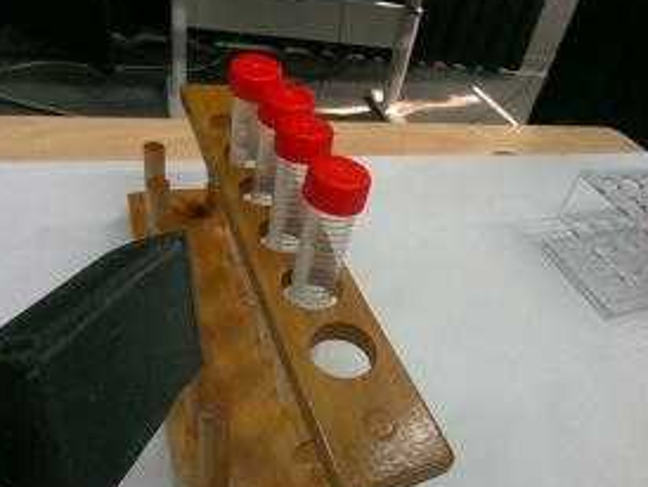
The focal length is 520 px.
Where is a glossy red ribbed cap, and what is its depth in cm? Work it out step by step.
Pixel: (303, 135)
Edge pixels: (277, 130), (331, 148)
Size in the image = √((331 − 277)² + (148 − 130)²) = 57 px
Real size ≈ 1.9 cm
Distance = focal length × real size / size in the image = 520 × 1.9 / 57 = 17.3 cm
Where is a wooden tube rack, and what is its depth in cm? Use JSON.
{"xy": [353, 445], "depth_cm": 14.4}
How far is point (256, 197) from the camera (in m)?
0.225
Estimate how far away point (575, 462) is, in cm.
25.9
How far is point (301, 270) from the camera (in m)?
0.180
